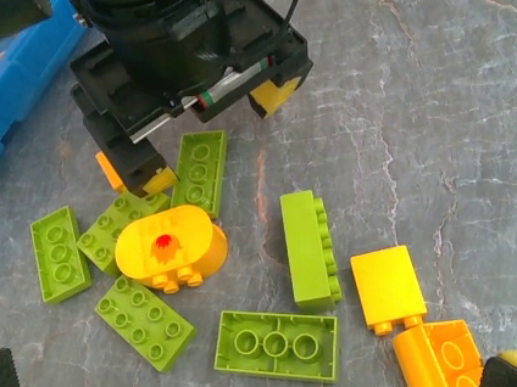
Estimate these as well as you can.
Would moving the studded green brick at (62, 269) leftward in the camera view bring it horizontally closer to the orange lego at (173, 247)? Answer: No.
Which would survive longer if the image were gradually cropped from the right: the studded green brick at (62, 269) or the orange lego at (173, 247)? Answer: The studded green brick.
